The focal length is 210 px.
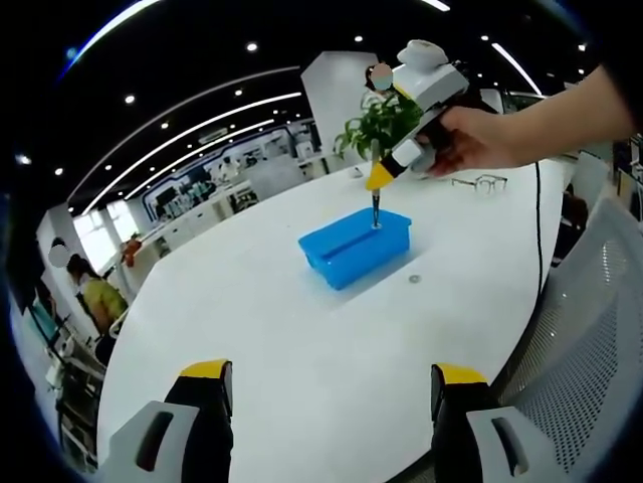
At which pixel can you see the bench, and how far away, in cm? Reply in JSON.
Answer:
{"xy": [302, 342], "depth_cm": 25.5}

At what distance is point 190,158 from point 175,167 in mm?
459

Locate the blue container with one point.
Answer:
(347, 252)

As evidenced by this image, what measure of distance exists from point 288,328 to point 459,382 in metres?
0.24

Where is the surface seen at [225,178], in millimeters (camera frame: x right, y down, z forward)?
(-2661, -2005, 4438)

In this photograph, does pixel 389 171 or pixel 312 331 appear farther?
pixel 312 331

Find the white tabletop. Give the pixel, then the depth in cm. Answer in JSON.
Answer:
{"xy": [270, 332], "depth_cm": 28.2}

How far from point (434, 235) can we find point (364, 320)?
227 mm

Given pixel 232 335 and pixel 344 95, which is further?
pixel 344 95

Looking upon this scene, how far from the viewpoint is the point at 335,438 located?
14.4 centimetres

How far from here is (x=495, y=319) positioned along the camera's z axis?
0.19 meters

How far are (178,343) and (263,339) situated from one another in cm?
20.4

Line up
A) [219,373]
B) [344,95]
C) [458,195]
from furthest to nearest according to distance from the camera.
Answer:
[344,95] → [458,195] → [219,373]

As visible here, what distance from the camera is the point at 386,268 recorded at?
0.33m

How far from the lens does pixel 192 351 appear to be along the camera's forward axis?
0.28 metres

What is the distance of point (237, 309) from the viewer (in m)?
0.35

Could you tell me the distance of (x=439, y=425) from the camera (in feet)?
0.20

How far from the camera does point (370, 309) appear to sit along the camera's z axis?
0.27 metres

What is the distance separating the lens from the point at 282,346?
0.26 m

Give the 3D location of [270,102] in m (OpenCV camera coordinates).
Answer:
(-1.428, -3.575, 3.652)
